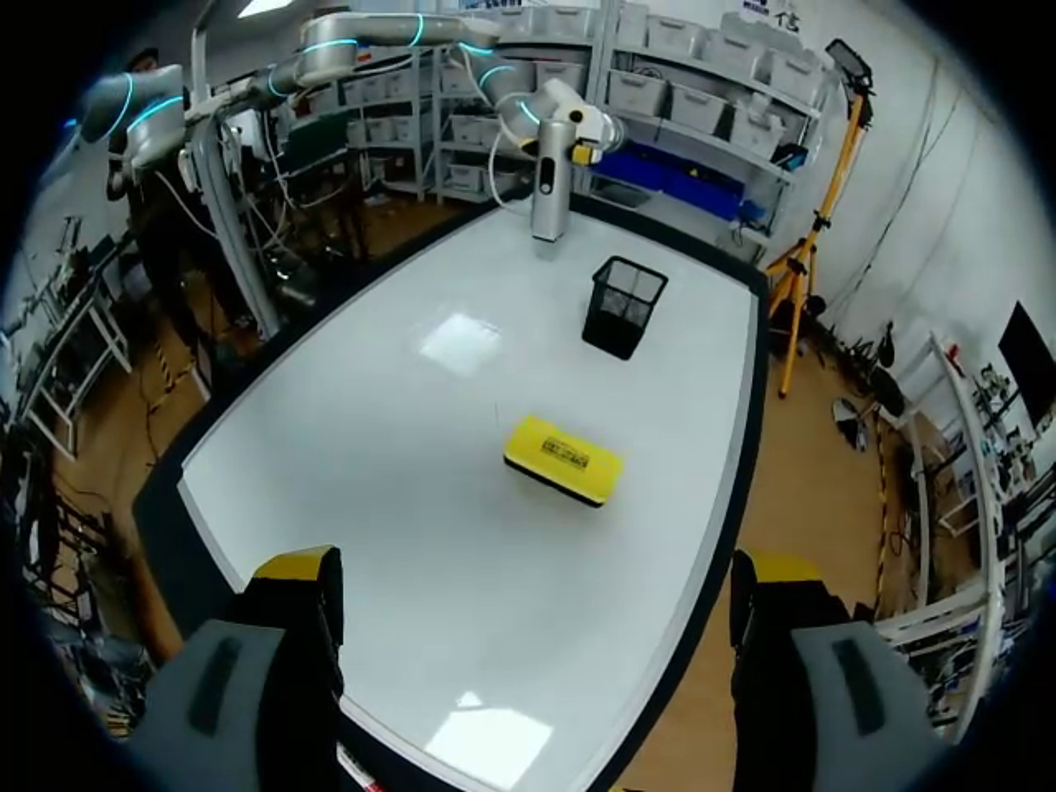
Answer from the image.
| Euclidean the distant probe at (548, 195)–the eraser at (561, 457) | 35.3 centimeters |
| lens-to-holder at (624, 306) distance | 37.9 centimeters |
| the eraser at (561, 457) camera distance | 32.1 centimeters |
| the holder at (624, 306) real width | 7.4 centimeters |
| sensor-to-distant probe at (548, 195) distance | 42.1 centimeters |
